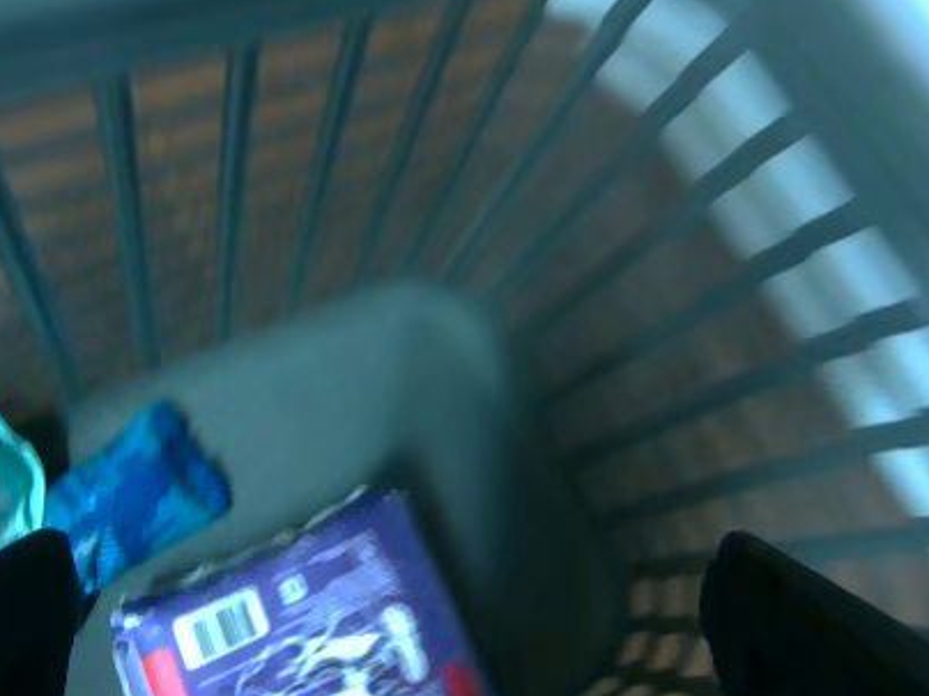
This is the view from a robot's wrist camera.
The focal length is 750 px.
If the end effector wanted to touch the barcode, how should it shift along each of its own axes? Answer in m. Just the number. Count right and up and forward as positive.
=> [-0.062, -0.164, 0.135]
Along the gripper's pointing direction, would the purple box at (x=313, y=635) lie beyond a 0.32 m advance?
=> No
Could you tell me how far to the left or right the purple box is from the fingers? Answer in m. Just the number. Count right as positive.
=> -0.028
